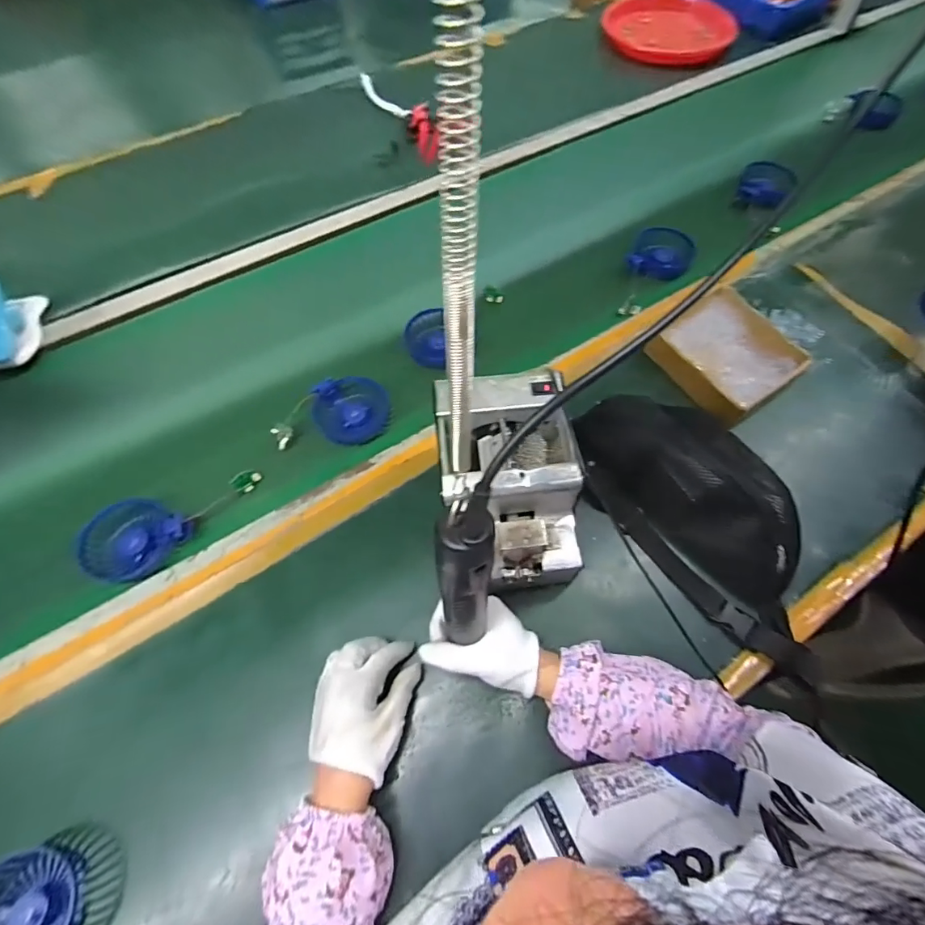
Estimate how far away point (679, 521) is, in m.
0.497
